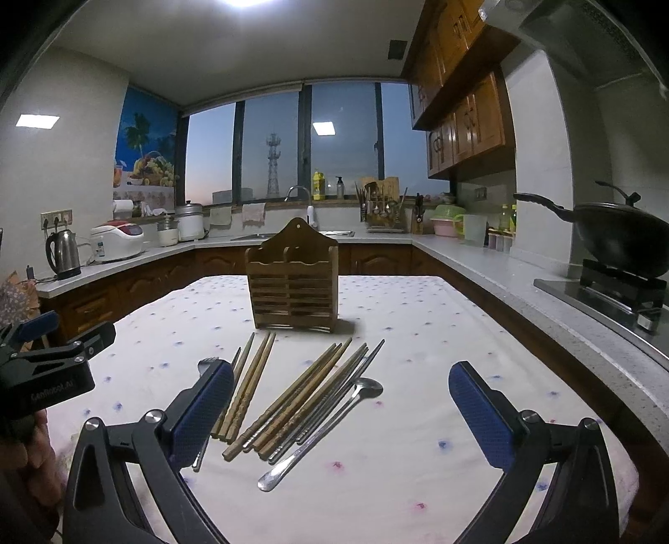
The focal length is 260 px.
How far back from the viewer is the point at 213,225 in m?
2.022

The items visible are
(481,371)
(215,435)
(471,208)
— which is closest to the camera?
(215,435)

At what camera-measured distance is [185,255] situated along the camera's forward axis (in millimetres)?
1451

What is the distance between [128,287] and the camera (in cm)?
95.2

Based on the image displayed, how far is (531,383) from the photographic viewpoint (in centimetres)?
23.2

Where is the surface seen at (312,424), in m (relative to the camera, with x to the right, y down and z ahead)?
(-0.026, 0.128, 0.217)

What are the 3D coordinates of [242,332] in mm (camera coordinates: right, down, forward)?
(-166, 76, 410)

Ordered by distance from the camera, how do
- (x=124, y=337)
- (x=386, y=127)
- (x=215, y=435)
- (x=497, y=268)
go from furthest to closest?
1. (x=386, y=127)
2. (x=497, y=268)
3. (x=124, y=337)
4. (x=215, y=435)

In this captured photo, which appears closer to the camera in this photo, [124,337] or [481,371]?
[481,371]

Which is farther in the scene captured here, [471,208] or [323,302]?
[471,208]

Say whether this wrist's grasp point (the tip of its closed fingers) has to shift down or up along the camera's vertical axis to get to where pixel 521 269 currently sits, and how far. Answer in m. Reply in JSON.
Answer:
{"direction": "up", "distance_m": 0.089}

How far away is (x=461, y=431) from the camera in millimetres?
191

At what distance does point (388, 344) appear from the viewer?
1.204 feet

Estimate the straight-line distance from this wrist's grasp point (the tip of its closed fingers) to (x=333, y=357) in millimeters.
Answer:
213

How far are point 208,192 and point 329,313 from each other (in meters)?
2.332

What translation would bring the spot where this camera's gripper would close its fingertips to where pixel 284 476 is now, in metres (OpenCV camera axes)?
(-0.044, 0.109, 0.027)

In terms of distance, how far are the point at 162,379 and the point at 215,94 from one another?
8.952 ft

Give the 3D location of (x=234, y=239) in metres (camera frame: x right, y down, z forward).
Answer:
(-0.702, -0.318, 1.594)

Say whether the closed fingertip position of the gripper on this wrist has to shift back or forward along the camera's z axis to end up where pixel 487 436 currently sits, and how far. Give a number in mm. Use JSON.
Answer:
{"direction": "back", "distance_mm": 62}

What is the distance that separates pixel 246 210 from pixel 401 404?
81.39 inches

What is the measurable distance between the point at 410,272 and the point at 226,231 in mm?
1542

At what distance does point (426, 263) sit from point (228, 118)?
7.498 feet

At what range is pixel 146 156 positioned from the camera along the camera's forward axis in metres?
1.548

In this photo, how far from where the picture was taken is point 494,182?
1302mm

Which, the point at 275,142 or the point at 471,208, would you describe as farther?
the point at 275,142

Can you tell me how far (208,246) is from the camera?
1.526m

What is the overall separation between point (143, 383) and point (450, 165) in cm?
170.3
